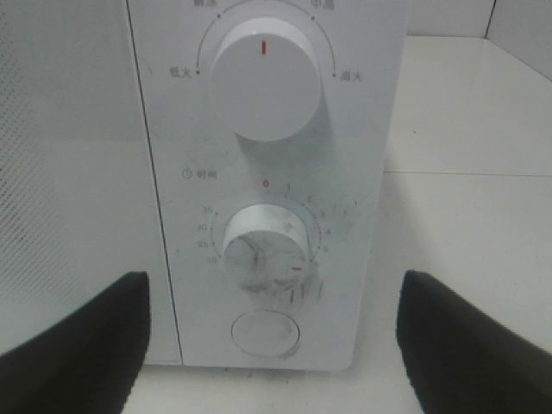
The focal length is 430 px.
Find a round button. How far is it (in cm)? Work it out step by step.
Position in the image: (266, 333)
Edge pixels: (231, 334), (298, 334)
Size in pixels = 298 - 231 = 67 px
Actual size ≈ 3.5 cm
Depth = focal length · actual size / size in pixels = 430 · 3.5 / 67 = 22.5 cm
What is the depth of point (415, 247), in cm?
35.9
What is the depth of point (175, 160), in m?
0.173
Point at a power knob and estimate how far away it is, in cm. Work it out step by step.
Position in the image: (268, 86)
Edge pixels: (265, 17), (265, 141)
Size in pixels = 141 - 17 = 124 px
Actual size ≈ 4.0 cm
Depth = focal length · actual size / size in pixels = 430 · 4.0 / 124 = 13.9 cm
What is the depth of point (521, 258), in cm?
35.1
